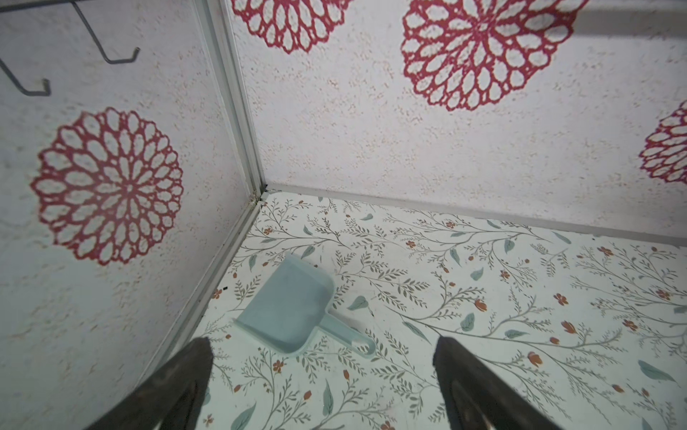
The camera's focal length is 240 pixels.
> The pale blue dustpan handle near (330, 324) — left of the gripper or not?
no
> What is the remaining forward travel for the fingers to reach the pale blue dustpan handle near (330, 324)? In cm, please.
around 15.5 cm
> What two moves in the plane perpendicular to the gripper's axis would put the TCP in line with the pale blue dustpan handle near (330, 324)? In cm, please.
1.2 cm to the right, then 17.0 cm down
